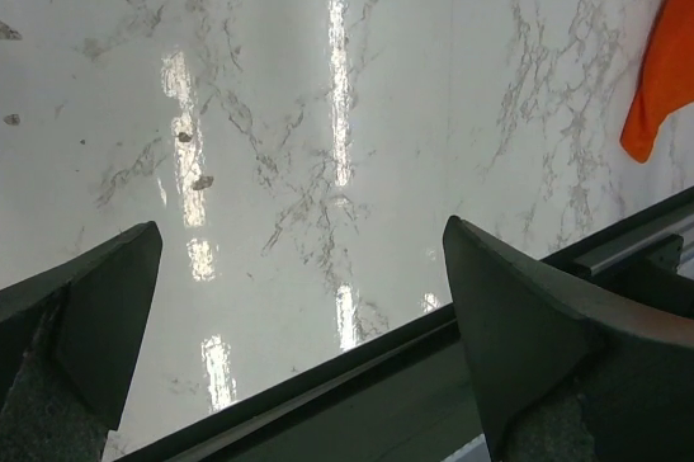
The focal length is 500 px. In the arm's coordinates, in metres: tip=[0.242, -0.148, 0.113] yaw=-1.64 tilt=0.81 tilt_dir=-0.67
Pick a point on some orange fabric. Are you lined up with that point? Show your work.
Orange fabric: at (671, 81)
Spot straight below the gripper: (188, 168)
Error right in the image: about 0.428 m
Error up in the image: about 0.027 m
Image right, in the arm's axes = (cos(yaw), sin(yaw)) = (cos(-1.64), sin(-1.64)) = (-0.069, -0.998)
Image up, in the arm's axes = (-sin(yaw), cos(yaw)) = (0.998, -0.069)
Move = error right * image right + error up * image up = 0.428 * (-0.069, -0.998) + 0.027 * (0.998, -0.069) = (-0.003, -0.429) m
Goal = tip + move = (0.242, -0.148) + (-0.003, -0.429) = (0.239, -0.577) m
Length of the move = sqrt((-0.003)^2 + (-0.429)^2) = 0.429 m
Lined up (within 0.02 m)? 0.429 >= 0.02, so no
